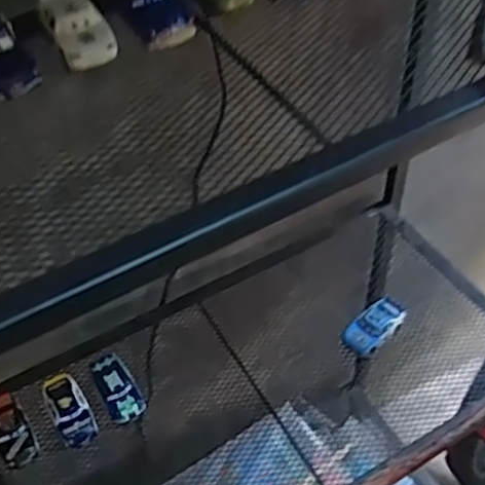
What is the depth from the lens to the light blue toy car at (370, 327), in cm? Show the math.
Opposite edges: (350, 349), (398, 304)
True size across the view ≈ 7.1 cm
Size in pixels = √((398 - 350)² + (349 - 304)²) = 66 px
Focal length ≈ 680 px
Distance from the camera = focal length × true size / size in pixels = 680 × 7.1 / 66 = 73.2 cm
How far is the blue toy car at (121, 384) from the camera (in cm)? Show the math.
Opposite edges: (102, 355), (133, 420)
True size across the view ≈ 7.3 cm
Size in pixels = √((133 - 102)² + (420 - 355)²) = 72 px
Distance from the camera = focal length × true size / size in pixels = 680 × 7.3 / 72 = 68.9 cm
